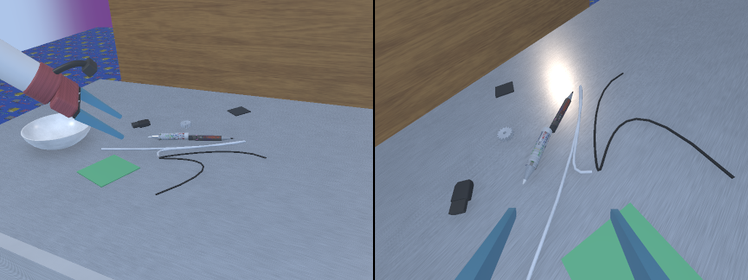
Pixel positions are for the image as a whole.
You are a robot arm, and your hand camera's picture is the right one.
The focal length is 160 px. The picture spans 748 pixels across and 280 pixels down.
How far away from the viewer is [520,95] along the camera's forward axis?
1.278ft

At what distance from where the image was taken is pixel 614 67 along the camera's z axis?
0.38m

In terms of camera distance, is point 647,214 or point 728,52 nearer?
point 647,214

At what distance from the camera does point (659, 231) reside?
180mm

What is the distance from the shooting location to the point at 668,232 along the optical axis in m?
0.18

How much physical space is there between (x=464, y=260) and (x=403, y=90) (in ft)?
1.70

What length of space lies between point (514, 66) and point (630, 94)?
1.138 feet

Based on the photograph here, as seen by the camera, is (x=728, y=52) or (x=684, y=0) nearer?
(x=728, y=52)

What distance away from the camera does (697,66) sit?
12.96 inches

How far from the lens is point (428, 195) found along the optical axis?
0.27 meters

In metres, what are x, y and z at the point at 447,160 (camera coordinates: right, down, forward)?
(-0.216, 0.038, 0.310)

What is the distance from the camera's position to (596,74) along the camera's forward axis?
1.251 ft

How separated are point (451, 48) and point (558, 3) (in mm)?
496

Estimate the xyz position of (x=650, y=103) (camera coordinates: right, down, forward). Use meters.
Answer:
(0.159, -0.065, 0.294)

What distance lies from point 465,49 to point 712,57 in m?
0.67

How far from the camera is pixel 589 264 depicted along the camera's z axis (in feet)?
0.57

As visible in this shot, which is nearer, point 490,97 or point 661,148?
point 661,148
